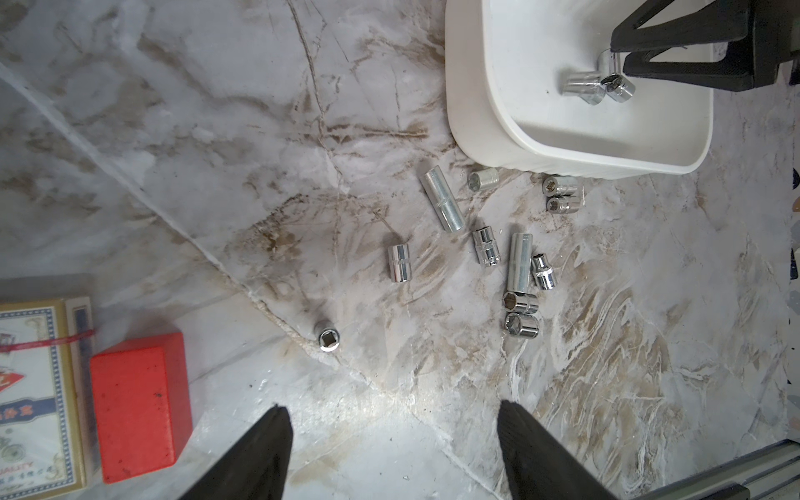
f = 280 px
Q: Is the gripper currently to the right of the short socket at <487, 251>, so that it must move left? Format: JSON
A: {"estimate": false}
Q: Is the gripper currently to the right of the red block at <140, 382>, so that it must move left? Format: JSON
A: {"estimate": true}
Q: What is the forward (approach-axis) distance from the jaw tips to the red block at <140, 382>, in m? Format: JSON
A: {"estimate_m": 0.034}
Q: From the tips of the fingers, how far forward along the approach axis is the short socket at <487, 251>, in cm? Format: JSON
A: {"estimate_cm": 14.1}
